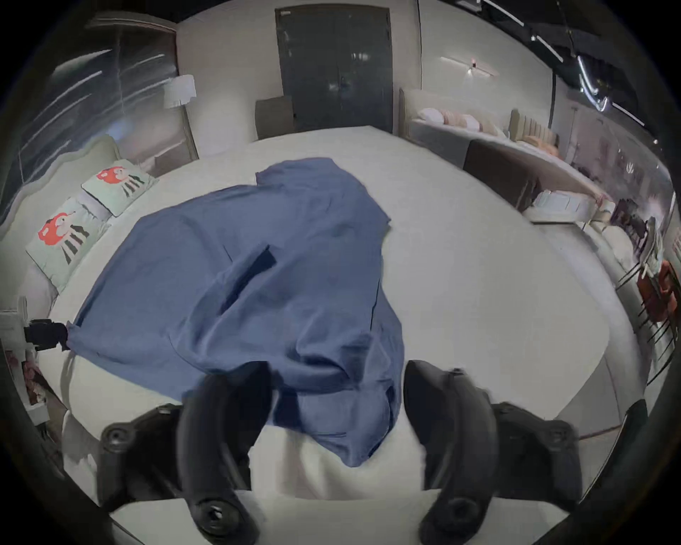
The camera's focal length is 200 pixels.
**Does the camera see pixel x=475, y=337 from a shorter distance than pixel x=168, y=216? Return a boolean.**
True

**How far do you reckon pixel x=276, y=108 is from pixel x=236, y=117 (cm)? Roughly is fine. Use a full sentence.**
The actual distance between pixel x=276, y=108 and pixel x=236, y=117 is close to 103 centimeters.

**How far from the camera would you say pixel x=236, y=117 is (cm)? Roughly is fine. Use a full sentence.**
From the lens, pixel x=236, y=117 is about 186 centimeters away.

